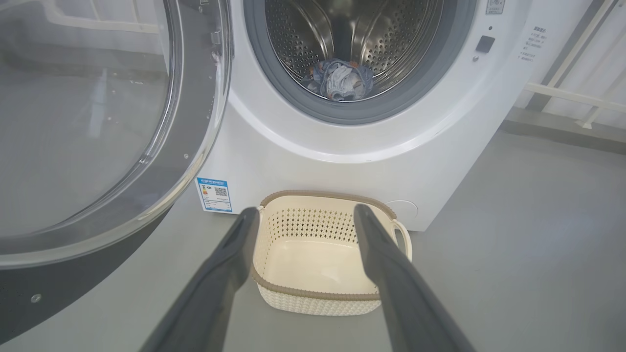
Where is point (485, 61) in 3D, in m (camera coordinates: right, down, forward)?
(0.269, -0.172, 0.361)

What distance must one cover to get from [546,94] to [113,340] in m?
2.072

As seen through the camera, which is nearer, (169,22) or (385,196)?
(169,22)

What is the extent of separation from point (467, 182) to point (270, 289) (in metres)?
0.800

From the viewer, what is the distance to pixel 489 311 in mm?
491

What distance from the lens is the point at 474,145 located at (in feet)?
1.449

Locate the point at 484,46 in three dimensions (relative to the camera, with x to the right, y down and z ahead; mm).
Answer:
(257, -188, 348)

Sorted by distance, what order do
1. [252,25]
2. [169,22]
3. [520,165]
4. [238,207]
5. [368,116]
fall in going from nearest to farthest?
[169,22]
[252,25]
[368,116]
[238,207]
[520,165]

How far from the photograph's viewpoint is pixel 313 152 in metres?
0.474

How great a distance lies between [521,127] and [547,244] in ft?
2.874

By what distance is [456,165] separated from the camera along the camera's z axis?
473 mm

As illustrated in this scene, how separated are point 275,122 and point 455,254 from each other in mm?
542

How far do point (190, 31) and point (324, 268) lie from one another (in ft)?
1.599

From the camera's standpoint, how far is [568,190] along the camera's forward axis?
895 millimetres

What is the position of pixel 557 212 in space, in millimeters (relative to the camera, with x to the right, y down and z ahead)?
(829, 137, 776)

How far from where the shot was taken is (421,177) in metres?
0.497

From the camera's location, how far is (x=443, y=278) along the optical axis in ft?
1.767

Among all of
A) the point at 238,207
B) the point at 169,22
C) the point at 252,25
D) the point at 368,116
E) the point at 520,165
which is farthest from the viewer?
the point at 520,165

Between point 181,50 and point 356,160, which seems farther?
point 356,160

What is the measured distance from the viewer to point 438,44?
360 millimetres

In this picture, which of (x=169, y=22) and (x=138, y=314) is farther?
(x=138, y=314)

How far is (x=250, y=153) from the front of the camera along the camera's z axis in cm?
46.6

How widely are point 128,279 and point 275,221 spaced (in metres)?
0.303
